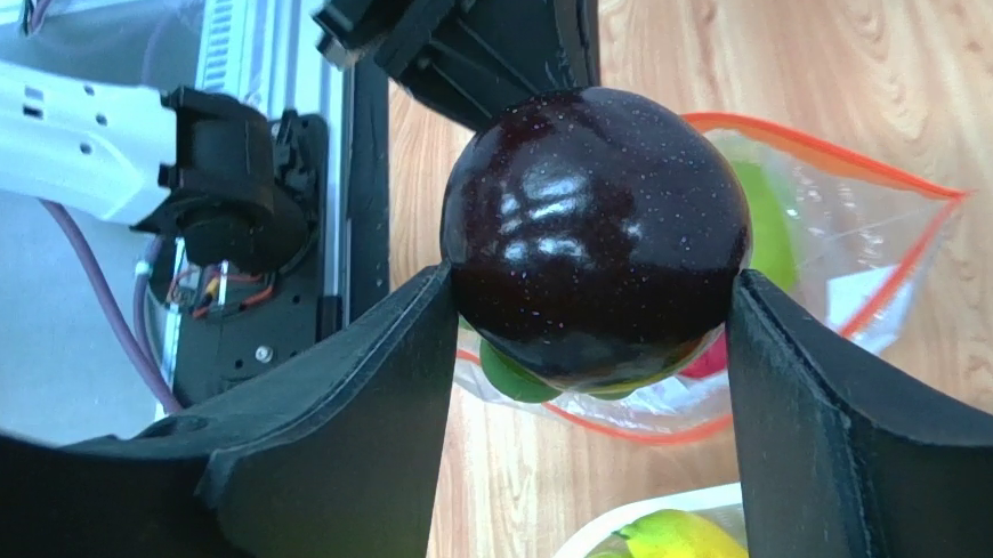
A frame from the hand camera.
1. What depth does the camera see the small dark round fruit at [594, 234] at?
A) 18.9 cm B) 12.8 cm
B)
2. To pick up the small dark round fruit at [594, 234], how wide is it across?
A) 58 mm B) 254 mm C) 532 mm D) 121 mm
A)
